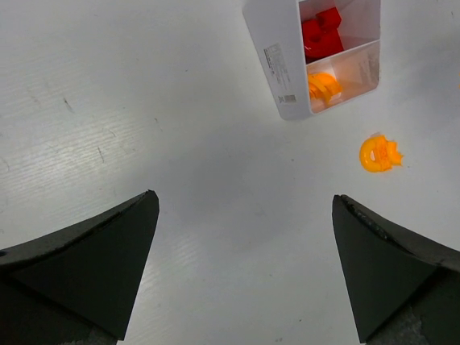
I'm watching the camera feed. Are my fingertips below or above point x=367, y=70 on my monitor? Below
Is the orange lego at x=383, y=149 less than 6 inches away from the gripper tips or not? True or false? False
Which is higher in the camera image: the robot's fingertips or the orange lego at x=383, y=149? The orange lego at x=383, y=149
